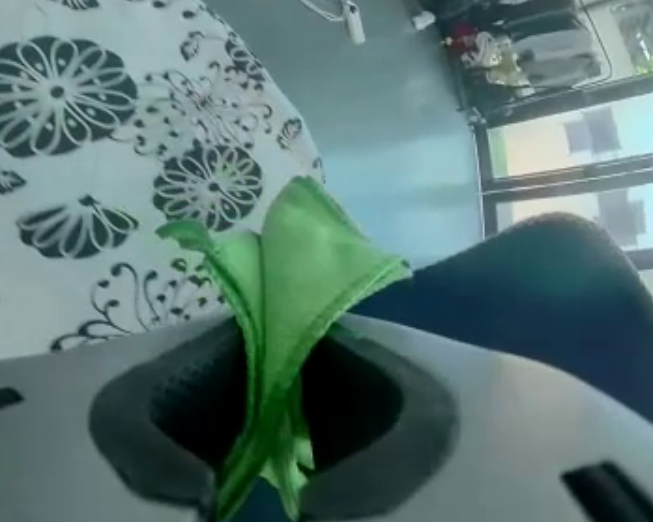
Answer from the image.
(1) Estimate the camera's range to the surface at x=410, y=167. (Unit: centimetres) Number only.
Solution: 145.3
(2) Give me the depth of the surface at x=277, y=171. (Unit: centimetres) Number only.
Solution: 21.8
(3) Say the depth of the surface at x=386, y=30. (Unit: centimetres) Number only.
Solution: 126.7
